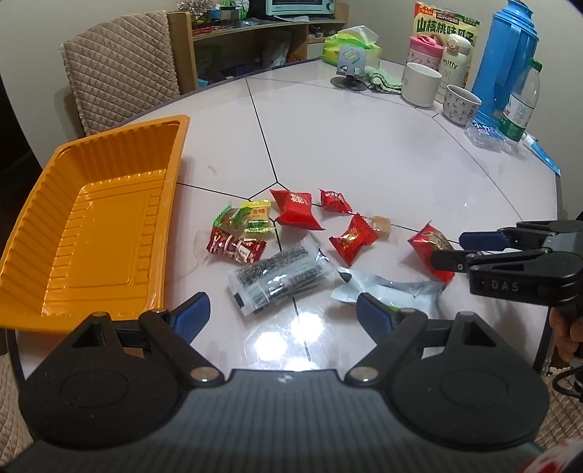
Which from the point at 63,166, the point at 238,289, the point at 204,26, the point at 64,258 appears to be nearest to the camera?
the point at 238,289

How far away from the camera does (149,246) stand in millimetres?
263

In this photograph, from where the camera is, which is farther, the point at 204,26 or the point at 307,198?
the point at 204,26

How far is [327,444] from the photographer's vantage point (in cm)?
3.8

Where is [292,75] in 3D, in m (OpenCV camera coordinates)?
(0.020, -0.375, 0.582)

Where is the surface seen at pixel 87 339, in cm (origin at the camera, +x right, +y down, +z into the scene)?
(-6.9, 3.9, 7.1)

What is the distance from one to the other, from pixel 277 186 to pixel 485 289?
250 millimetres

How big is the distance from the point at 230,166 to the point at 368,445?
349 millimetres

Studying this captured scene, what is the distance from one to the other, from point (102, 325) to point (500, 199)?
495mm

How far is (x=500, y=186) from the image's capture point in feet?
1.168

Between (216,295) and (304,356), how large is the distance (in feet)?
0.311

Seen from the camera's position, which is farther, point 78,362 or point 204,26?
point 204,26

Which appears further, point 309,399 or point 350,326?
point 350,326

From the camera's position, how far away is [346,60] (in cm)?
49.9

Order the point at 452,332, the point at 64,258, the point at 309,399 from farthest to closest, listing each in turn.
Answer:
the point at 64,258 > the point at 452,332 > the point at 309,399

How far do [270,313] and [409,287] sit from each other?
125 millimetres

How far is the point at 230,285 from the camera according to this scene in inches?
8.89

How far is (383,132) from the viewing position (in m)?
0.422

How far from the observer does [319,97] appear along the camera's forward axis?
1.630 ft

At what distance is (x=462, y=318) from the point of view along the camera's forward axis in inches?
3.14

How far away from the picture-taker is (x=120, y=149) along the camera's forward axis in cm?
30.8

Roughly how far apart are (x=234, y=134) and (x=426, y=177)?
298 mm

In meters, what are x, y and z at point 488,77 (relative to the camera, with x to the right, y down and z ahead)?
(0.477, -0.357, 0.422)
